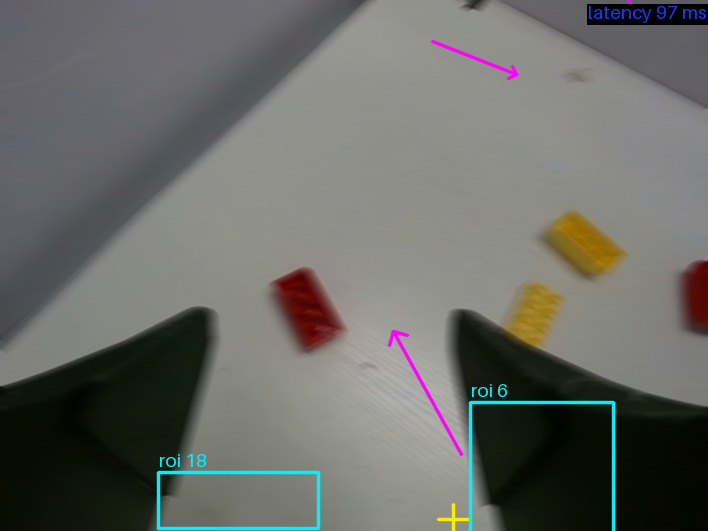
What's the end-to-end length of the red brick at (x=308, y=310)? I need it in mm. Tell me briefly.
around 65 mm
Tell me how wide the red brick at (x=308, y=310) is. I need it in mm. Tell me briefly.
About 33 mm across.
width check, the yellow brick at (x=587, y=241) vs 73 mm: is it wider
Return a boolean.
False
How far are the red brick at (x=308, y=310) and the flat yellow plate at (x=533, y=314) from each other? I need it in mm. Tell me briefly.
Roughly 202 mm in a straight line.
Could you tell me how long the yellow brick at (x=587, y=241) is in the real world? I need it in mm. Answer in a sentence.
It measures roughly 65 mm.
